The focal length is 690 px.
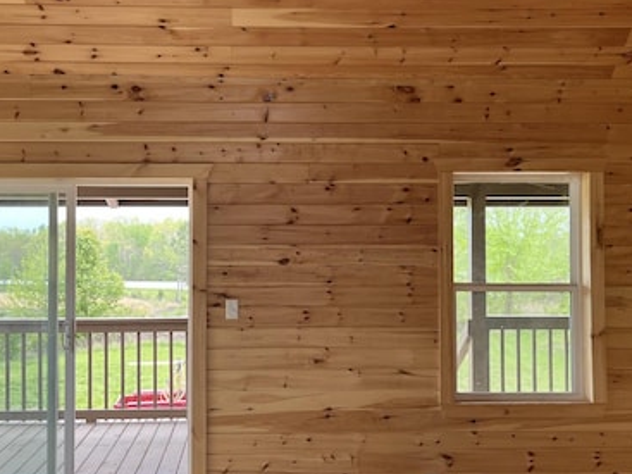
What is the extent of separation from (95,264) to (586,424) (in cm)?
467

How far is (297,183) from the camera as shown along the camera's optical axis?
4.10 m

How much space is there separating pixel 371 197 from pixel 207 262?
41.1 inches

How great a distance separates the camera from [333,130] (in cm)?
413

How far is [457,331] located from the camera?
4.27m

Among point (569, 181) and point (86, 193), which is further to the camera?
point (86, 193)

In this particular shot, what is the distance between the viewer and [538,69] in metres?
4.19

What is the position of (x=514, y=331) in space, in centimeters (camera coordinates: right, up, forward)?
(121, -58, 436)

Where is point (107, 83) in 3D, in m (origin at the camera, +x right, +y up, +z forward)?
(-1.22, 0.90, 3.99)

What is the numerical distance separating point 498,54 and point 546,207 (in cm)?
101

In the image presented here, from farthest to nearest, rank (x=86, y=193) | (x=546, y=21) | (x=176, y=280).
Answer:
(x=176, y=280) → (x=86, y=193) → (x=546, y=21)

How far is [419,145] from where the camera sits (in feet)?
13.7

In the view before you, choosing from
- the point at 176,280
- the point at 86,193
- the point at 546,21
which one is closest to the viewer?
the point at 546,21

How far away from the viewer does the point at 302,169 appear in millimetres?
4103

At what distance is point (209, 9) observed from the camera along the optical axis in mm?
3677

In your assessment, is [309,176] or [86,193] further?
[86,193]

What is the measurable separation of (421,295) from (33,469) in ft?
8.27

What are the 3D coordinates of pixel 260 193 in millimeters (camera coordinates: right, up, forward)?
(-330, 255, 4082)

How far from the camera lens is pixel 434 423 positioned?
164 inches

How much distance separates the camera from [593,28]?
398cm

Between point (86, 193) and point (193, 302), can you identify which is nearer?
point (193, 302)

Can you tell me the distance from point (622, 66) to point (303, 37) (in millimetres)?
1904

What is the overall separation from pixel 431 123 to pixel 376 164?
0.42 meters
